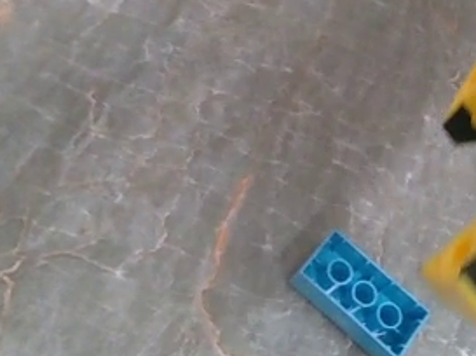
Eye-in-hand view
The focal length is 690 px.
Query: is the light blue brick at (342, 281) too wide for a gripper opening of 7 cm? Yes or no?
Result: no
Query: To be centred horizontally in the shot, must the light blue brick at (342, 281) move to the right or to the left?
Result: left
